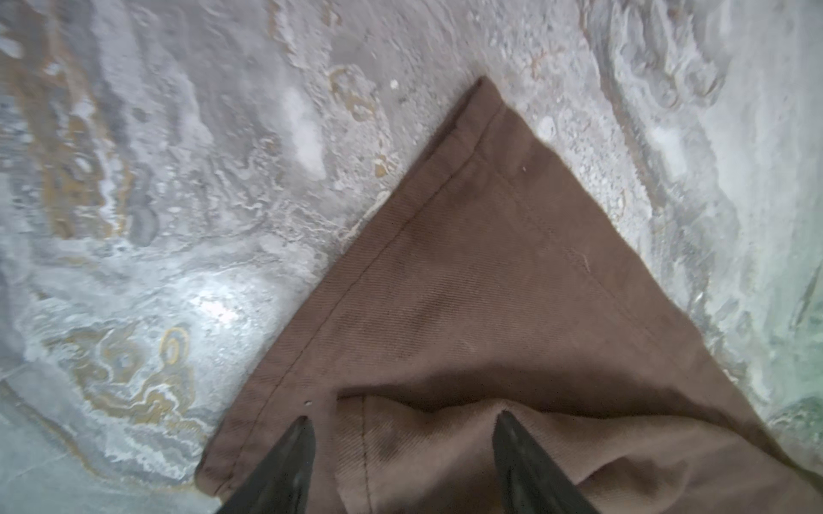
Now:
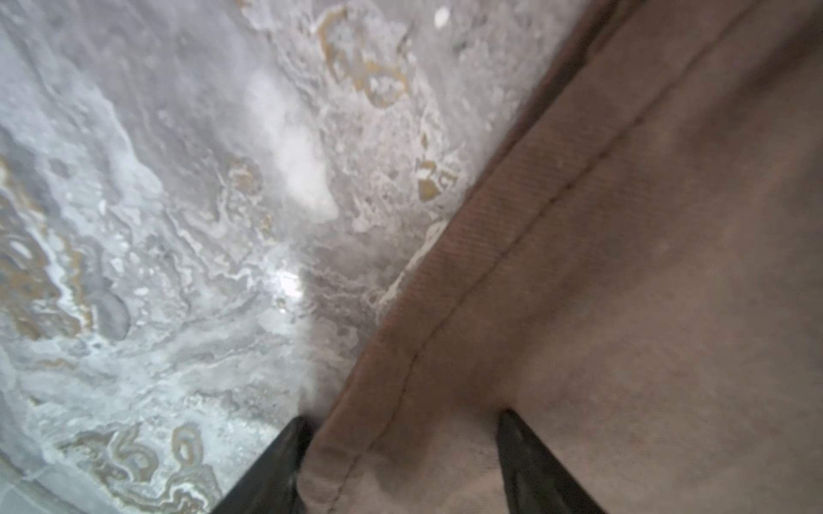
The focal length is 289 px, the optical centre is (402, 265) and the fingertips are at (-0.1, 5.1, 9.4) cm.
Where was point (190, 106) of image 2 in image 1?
[245, 96]
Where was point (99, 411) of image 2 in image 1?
[101, 308]
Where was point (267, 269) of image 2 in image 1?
[273, 205]
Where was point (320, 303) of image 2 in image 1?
[306, 234]
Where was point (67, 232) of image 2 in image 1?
[129, 158]
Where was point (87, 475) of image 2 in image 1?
[64, 375]
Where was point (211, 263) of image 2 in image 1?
[234, 196]
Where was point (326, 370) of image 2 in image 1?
[302, 284]
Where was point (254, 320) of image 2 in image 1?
[257, 241]
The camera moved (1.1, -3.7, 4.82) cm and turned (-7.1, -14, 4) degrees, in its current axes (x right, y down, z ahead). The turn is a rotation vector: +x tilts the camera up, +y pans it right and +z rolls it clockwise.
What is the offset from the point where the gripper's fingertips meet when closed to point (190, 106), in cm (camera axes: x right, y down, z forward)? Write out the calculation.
Match in image 1: (245, 96)
Lens distortion: small
With the camera's turn undone = (245, 96) rotated by (7.1, 14, -4) degrees = (307, 74)
Parallax in x = 307 − 190 = 117 px
Pixels from centre = 307 − 402 = -95 px
Depth = (focal length × move right − pixels from centre × move ahead) ÷ parallax = (289 × 1.1 − (-95) × 4.82) ÷ 117 = (317.9 − (-457.9)) ÷ 117 = 775.8 ÷ 117 = 6.6 cm
Right of the camera ≈ -4.9 cm
Down from the camera ≈ -3.4 cm
From the fingertips = (right, down, depth) − fingertips = (-4.9, -3.4, 6.6) − (-0.1, 5.1, 9.4) = (-4.8, -8.5, -2.8) cm
Is that point where the fingertips would close? no
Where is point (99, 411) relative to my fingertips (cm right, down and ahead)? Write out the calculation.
Match in image 1: (101, 308)
Lens distortion: small
With the camera's turn undone = (101, 308) rotated by (7.1, 14, -4) degrees = (224, 282)
Parallax in y = 282 − 411 = -129 px
Pixels from centre = 282 − 265 = 17 px
Depth = (focal length × move down − pixels from centre × move ahead) ÷ parallax = (289 × (-3.7) − 17 × 4.82) ÷ (-129) = (-1069.3 − 81.94) ÷ (-129) = -1151.24 ÷ (-129) = 8.9 cm
Right of the camera ≈ -9.4 cm
Down from the camera ≈ 4.2 cm
From the fingertips = (right, down, depth) − fingertips = (-9.4, 4.2, 8.9) − (-0.1, 5.1, 9.4) = (-9.3, -0.9, -0.5) cm
Is that point where the fingertips would close? no
